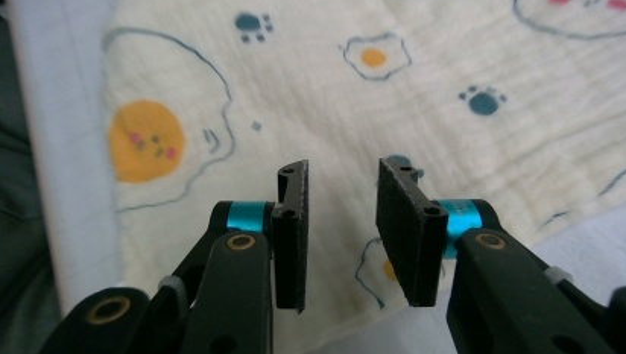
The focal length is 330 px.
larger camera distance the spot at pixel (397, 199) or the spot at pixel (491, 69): spot at pixel (491, 69)
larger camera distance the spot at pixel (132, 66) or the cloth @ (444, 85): spot at pixel (132, 66)
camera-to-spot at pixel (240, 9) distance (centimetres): 16
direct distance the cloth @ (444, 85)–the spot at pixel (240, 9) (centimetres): 10
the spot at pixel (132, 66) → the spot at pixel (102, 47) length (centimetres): 2
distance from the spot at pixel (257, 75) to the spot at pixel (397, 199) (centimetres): 9
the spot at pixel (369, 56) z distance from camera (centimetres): 14
